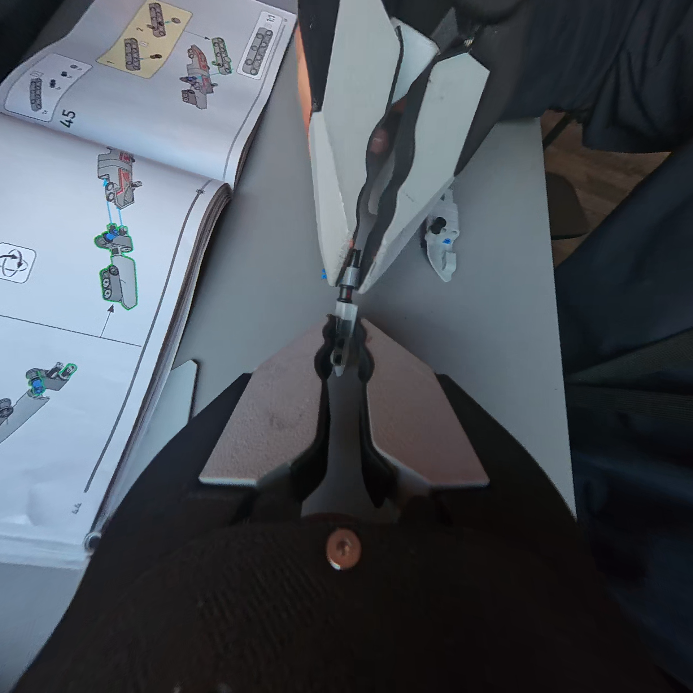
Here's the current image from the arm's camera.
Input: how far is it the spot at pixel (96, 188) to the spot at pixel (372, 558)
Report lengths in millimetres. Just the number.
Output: 187
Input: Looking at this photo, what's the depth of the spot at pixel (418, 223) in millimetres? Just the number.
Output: 132
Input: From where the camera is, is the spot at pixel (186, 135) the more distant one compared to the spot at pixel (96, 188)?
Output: Yes.
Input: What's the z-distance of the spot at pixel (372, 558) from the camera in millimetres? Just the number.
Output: 49
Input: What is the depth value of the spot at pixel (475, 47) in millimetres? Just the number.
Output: 115
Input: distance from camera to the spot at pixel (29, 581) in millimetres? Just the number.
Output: 110
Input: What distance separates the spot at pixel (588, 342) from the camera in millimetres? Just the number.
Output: 226
